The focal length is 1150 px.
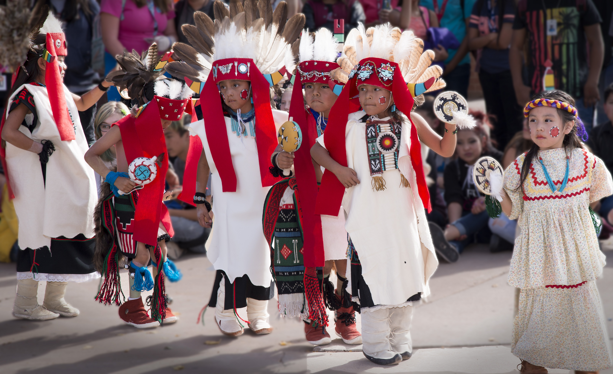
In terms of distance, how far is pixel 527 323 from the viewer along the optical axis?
6.05 meters

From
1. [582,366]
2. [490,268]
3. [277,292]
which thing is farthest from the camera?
[490,268]

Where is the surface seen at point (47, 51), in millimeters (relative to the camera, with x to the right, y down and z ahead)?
(-1729, -906, 7699)

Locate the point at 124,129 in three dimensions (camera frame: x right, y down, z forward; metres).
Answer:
(-1.16, -0.37, 7.36)

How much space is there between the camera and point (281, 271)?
6.81m

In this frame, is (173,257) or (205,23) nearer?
(205,23)

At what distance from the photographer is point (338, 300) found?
698 centimetres

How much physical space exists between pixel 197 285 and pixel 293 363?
10.8 feet

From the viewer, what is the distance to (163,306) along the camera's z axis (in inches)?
293

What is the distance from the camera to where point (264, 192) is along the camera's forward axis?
721cm

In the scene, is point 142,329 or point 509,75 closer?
point 142,329

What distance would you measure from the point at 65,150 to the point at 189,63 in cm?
117

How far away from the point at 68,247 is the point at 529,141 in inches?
187

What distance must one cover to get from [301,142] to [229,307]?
130 cm

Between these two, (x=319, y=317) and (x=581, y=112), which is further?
(x=581, y=112)

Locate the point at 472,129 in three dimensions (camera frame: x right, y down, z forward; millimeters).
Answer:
(1661, -576, 11547)

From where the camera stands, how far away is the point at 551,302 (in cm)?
587

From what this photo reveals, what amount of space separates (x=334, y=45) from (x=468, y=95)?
10.0 m

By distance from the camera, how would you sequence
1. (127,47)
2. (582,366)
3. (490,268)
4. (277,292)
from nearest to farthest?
(582,366) → (277,292) → (490,268) → (127,47)

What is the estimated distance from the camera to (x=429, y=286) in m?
9.66

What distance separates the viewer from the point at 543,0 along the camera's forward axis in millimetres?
11805

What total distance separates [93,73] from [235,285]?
5.71 meters

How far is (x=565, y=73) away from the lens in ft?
39.3
